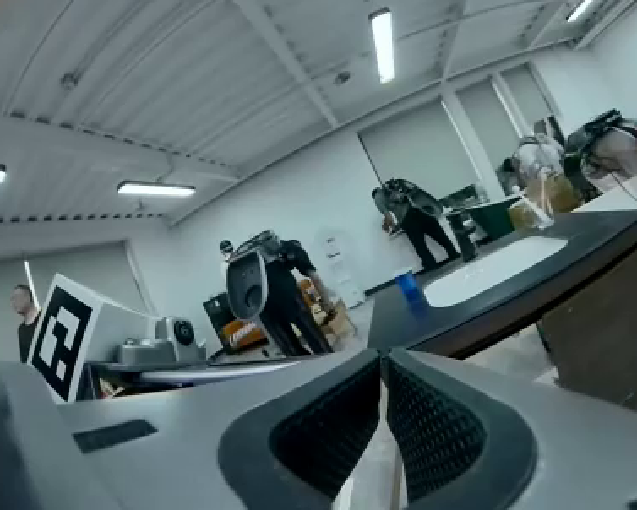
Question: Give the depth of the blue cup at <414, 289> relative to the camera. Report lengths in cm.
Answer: The blue cup at <414, 289> is at a depth of 81.5 centimeters.

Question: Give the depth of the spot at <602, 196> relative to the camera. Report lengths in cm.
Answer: The spot at <602, 196> is at a depth of 97.4 centimeters.

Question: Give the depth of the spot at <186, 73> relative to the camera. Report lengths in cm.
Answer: The spot at <186, 73> is at a depth of 189.9 centimeters.

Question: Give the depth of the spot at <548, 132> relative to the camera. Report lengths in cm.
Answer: The spot at <548, 132> is at a depth of 293.2 centimeters.

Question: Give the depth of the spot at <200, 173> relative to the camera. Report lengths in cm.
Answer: The spot at <200, 173> is at a depth of 345.7 centimeters.

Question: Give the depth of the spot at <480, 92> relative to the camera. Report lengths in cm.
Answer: The spot at <480, 92> is at a depth of 320.3 centimeters.

